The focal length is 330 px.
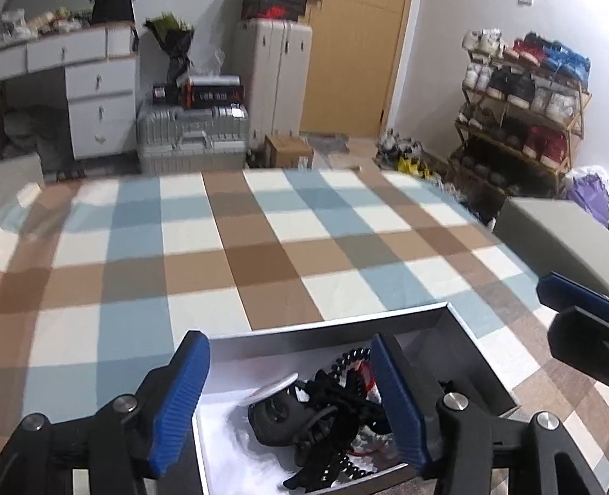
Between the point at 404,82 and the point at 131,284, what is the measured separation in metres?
2.507

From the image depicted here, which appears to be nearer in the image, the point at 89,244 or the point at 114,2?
the point at 89,244

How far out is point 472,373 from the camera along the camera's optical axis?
0.642 ft

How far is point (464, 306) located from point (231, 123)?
48.05 inches

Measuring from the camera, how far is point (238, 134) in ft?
4.389

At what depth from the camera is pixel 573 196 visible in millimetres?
1047

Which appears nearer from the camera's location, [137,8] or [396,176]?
[396,176]

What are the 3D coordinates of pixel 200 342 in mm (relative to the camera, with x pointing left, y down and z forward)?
(34, 31, 104)

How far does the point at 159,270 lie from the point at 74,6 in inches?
72.17

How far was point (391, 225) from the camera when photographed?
1.455 ft

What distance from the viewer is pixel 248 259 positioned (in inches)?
13.26

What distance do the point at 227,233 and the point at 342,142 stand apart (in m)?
2.015

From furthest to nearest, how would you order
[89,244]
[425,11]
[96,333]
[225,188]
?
[425,11] → [225,188] → [89,244] → [96,333]

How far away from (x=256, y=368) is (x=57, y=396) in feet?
0.493

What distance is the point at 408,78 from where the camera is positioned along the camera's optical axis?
218.3 cm

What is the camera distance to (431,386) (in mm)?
83

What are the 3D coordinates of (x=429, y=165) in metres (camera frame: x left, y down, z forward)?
(-0.766, -0.501, 1.905)

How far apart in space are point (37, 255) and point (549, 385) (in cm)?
55.1

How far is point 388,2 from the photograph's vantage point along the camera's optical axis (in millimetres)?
1828

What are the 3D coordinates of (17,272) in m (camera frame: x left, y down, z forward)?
(0.300, 0.024, 0.254)

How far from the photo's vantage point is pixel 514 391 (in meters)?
0.237

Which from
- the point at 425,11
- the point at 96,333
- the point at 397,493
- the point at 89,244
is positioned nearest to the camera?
the point at 397,493

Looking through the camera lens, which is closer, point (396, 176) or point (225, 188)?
point (225, 188)
